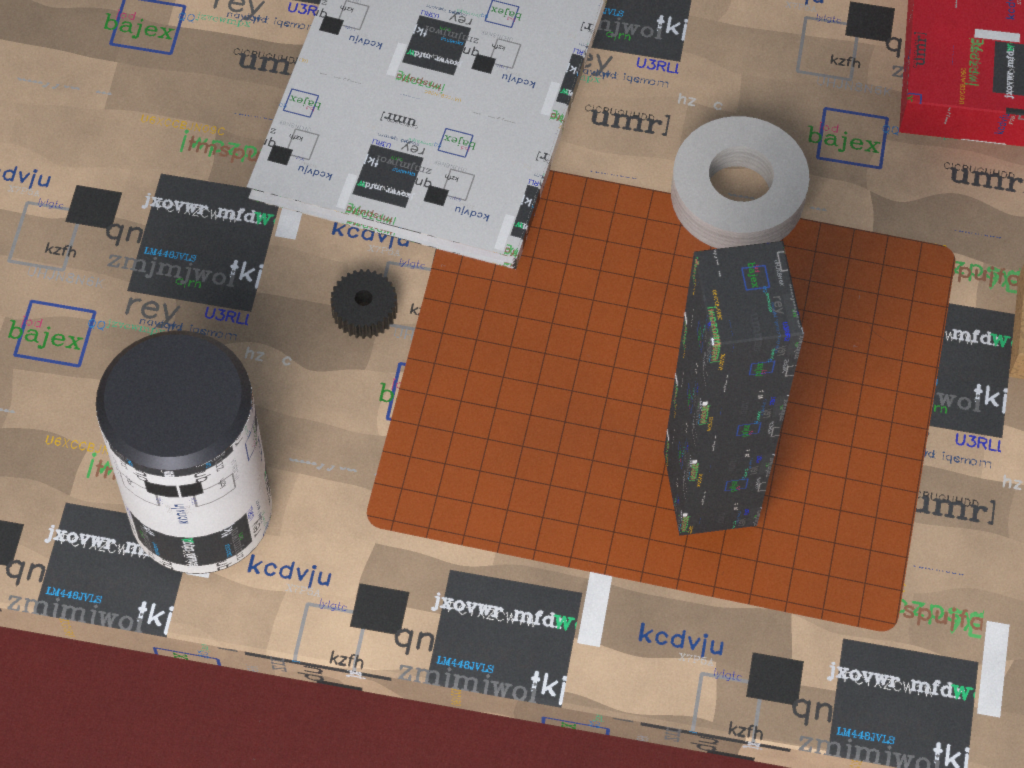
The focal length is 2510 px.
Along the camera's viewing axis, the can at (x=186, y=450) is 1047 millimeters out.
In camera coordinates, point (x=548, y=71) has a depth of 1264 millimeters.
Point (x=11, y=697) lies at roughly 2054 millimeters from the camera.
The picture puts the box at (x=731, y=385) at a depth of 1027 millimeters.
